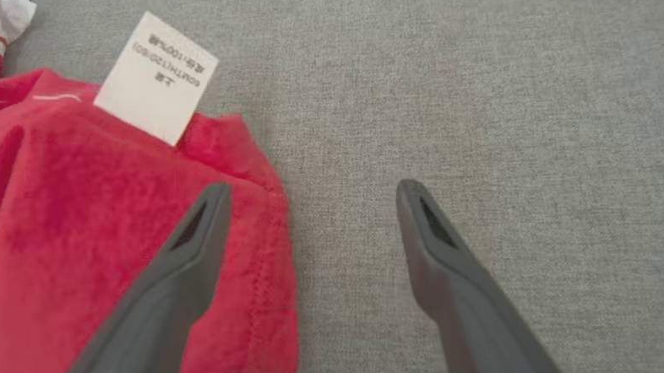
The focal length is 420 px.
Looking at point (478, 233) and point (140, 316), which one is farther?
point (478, 233)

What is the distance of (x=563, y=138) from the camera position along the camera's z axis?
156mm

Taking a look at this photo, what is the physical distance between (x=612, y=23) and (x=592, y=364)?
138 mm

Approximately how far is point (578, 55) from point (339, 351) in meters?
0.152

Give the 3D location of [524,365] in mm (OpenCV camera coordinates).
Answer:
(30, 28, 63)

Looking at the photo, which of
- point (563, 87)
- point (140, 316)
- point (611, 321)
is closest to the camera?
point (140, 316)

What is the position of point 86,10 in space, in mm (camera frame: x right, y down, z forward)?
(-153, -110, 252)

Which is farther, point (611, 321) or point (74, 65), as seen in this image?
point (74, 65)

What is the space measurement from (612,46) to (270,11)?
16.0cm

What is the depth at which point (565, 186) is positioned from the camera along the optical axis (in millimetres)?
149

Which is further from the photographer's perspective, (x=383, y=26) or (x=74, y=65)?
(x=74, y=65)

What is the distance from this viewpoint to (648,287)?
133mm

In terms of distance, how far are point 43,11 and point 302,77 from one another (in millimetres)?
201

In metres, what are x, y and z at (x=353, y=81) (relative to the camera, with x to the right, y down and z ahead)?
(0.010, -0.047, 0.185)

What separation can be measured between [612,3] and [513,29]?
4.4cm

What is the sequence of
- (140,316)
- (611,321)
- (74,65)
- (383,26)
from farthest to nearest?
(74,65) → (383,26) → (611,321) → (140,316)

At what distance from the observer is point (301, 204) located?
16.7cm

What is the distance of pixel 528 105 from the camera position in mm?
164

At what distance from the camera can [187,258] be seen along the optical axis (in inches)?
3.28

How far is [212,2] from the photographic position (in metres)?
0.229

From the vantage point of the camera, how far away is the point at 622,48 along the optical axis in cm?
16.6

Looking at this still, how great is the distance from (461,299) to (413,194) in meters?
0.033

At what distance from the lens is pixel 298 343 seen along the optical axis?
0.142m
